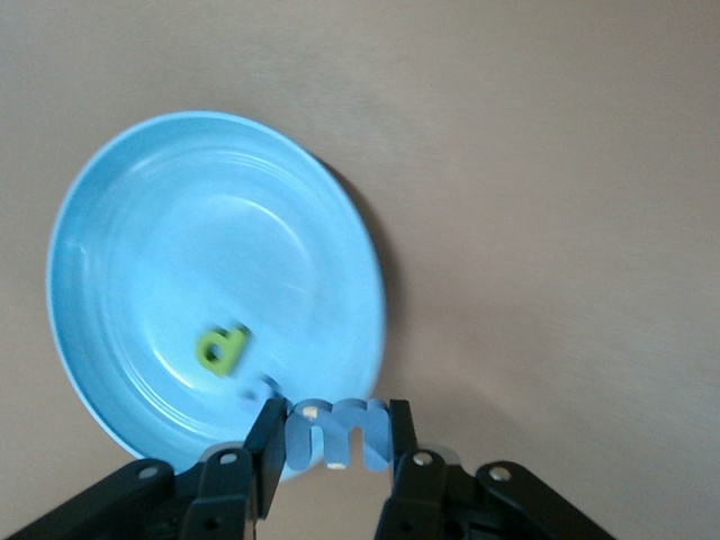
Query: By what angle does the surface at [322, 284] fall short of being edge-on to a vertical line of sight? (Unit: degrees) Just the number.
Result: 75
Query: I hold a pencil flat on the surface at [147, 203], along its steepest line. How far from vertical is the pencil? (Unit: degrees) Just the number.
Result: 70
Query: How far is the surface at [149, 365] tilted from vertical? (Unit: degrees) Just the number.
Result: 80
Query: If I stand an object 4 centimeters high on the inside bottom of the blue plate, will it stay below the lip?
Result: no
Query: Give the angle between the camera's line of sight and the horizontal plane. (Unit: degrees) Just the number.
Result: 74
